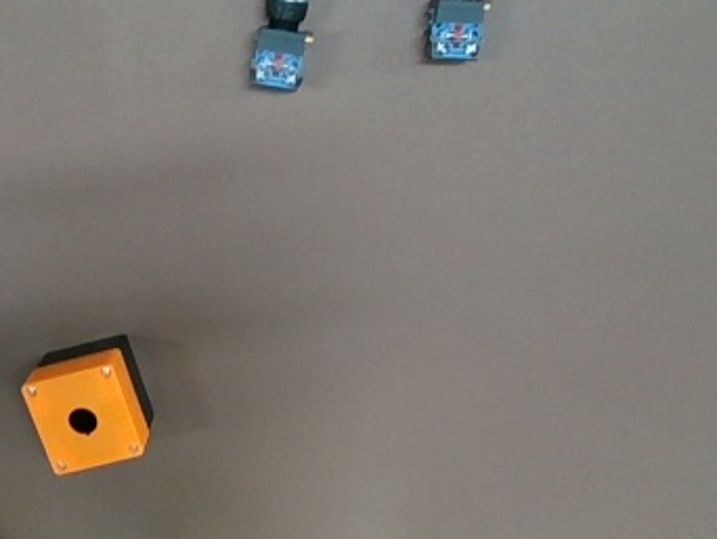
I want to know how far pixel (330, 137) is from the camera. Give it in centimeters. Approx. 60.8 cm
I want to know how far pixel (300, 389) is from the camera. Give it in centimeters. Approx. 66.3 cm
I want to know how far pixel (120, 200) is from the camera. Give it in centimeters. Approx. 60.6 cm
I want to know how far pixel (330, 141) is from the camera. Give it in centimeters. Approx. 60.9 cm
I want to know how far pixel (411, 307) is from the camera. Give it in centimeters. Approx. 65.1 cm
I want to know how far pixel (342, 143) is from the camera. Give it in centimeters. Approx. 61.0 cm
